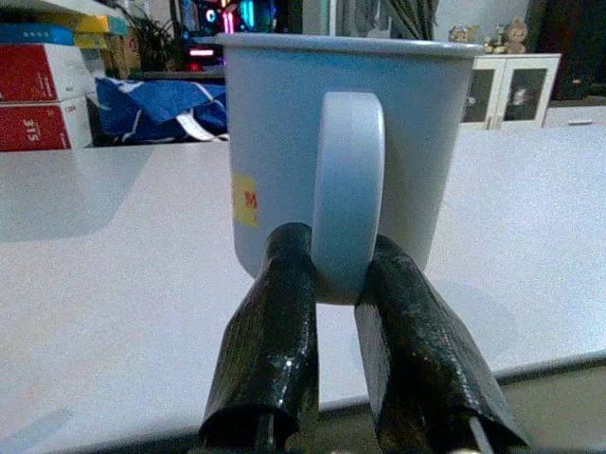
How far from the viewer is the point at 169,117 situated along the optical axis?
82.2cm

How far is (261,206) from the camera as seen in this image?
0.124 metres

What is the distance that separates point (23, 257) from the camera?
345 millimetres

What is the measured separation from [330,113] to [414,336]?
51mm

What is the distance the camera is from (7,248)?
36.0 cm

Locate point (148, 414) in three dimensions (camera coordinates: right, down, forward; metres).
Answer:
(-0.081, 0.100, 0.199)

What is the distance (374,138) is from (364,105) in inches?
0.46

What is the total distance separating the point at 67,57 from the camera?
0.754m

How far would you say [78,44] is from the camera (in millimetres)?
803

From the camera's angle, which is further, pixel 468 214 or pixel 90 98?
pixel 90 98

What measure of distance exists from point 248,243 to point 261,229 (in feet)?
0.044

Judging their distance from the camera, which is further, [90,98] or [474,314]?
[90,98]

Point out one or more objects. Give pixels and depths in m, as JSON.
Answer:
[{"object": "mug", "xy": [342, 143], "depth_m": 0.081}]

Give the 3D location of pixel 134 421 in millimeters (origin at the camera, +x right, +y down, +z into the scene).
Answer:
(-86, 101, 195)

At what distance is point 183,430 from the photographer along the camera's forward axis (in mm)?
191

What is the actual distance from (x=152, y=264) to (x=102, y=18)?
708 mm

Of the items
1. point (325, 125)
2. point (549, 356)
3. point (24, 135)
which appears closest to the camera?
point (325, 125)

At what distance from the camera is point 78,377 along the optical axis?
0.220 m
